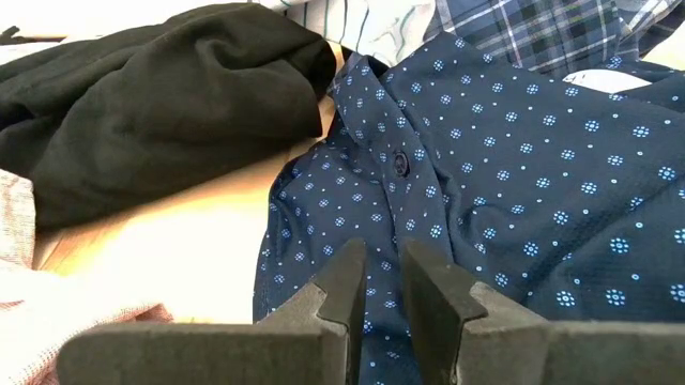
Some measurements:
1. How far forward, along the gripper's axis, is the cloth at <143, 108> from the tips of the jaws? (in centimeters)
Roughly 9 cm
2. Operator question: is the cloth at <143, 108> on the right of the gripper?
No
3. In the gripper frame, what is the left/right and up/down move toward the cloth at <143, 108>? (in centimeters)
12 cm left; 3 cm up
